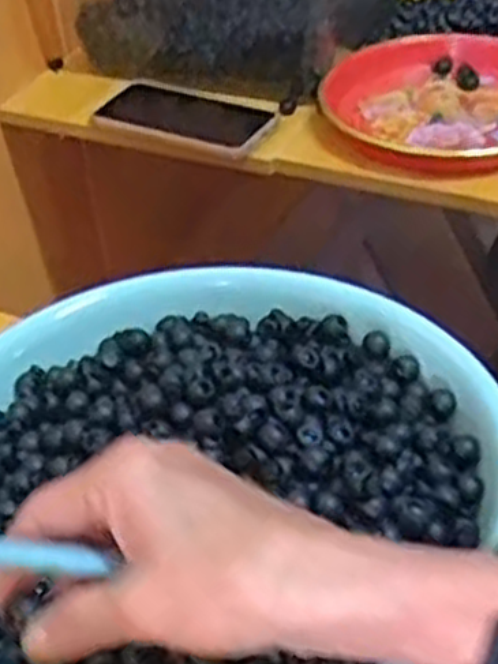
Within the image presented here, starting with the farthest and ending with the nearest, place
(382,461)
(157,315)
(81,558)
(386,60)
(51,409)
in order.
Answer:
(386,60) > (157,315) > (51,409) > (382,461) > (81,558)

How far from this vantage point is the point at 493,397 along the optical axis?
0.508 m

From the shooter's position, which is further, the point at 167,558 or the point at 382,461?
the point at 382,461

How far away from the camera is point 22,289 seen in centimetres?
108.1

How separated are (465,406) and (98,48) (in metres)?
0.642

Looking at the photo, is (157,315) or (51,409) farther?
(157,315)

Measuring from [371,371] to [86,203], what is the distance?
26.77 inches

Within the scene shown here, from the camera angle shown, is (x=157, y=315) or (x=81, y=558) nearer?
(x=81, y=558)

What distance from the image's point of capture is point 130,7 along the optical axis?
103.8 cm

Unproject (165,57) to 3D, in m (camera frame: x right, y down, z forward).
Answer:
(-0.080, -0.261, 0.988)

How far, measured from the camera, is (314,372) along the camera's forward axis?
55.3 centimetres

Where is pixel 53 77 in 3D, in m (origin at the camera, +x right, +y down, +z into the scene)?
(-0.194, -0.252, 1.025)

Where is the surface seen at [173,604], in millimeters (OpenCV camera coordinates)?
(-23, 84, 305)

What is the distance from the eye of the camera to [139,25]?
1035mm

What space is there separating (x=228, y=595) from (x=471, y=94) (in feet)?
2.431

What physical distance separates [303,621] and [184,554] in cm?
4.2

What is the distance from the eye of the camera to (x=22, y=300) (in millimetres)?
1084

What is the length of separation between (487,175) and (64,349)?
1.333 ft

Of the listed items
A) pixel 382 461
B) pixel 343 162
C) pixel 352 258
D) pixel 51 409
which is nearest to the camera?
pixel 382 461

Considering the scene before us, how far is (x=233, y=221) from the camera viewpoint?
3.804ft

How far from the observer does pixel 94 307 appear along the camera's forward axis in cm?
59.4

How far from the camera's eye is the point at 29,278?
108.7cm

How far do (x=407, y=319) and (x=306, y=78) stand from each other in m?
0.452
